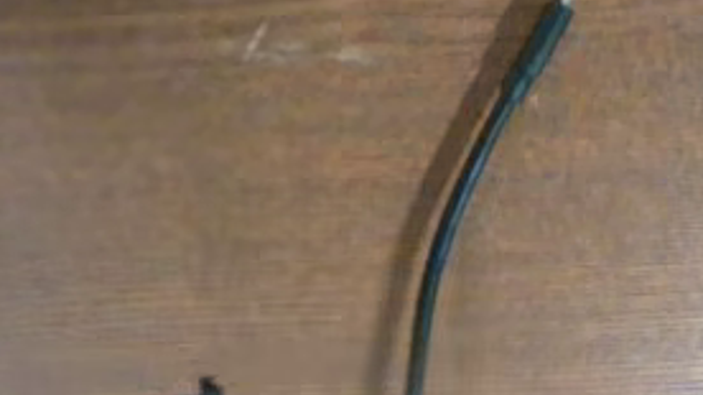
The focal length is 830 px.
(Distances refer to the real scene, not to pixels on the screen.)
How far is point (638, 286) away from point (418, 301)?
0.056 m

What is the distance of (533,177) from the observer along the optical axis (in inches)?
8.10

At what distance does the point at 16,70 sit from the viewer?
0.753 feet

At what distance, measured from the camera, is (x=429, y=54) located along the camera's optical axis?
0.207m

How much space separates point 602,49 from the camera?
7.81 inches

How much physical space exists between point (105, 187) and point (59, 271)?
0.084ft

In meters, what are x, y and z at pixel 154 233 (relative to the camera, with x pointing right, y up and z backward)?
(-0.050, -0.009, -0.227)

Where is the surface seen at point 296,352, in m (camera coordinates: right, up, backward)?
(-0.013, -0.040, -0.224)

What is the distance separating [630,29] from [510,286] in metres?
0.072

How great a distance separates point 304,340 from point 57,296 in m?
0.066

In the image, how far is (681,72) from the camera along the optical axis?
0.195 metres

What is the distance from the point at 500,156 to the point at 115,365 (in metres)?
0.115

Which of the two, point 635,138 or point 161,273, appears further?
point 161,273

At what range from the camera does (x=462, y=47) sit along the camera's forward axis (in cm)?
20.5

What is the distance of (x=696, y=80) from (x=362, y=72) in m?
0.084

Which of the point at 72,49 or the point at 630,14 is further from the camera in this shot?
the point at 72,49

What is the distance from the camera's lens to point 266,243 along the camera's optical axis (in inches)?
8.73

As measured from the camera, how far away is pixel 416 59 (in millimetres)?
208

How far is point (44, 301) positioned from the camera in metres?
0.236

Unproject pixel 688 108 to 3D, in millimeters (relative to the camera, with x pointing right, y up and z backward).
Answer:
(84, 22, -196)
